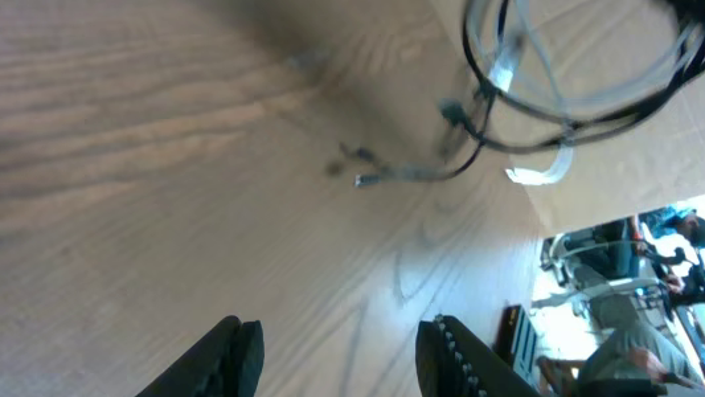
Pixel (593, 216) and pixel (56, 328): distance in inches?
37.0 inches
Estimate depth: pixel (244, 293). [inches]
11.6 inches
For this image, determine the depth of pixel (697, 338). [inches]
83.9 inches
